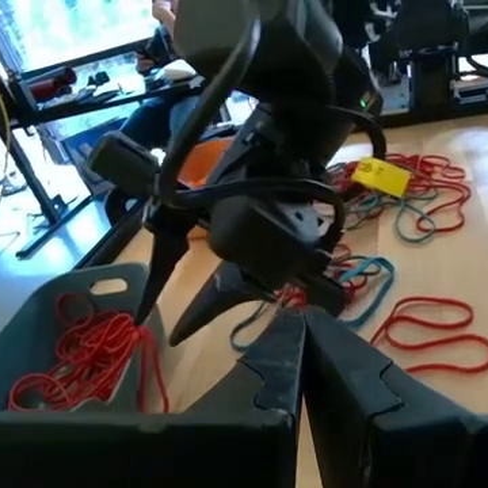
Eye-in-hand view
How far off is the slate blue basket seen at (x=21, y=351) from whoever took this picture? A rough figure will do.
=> The scene depth at the slate blue basket is 33 cm.
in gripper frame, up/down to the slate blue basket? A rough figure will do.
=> Seen from the wrist camera, the slate blue basket sits off the gripper axis vertically, at 13 cm down.
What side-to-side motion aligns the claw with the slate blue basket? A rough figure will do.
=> Laterally, the slate blue basket lies away from the gripper tips by 19 cm to the left.
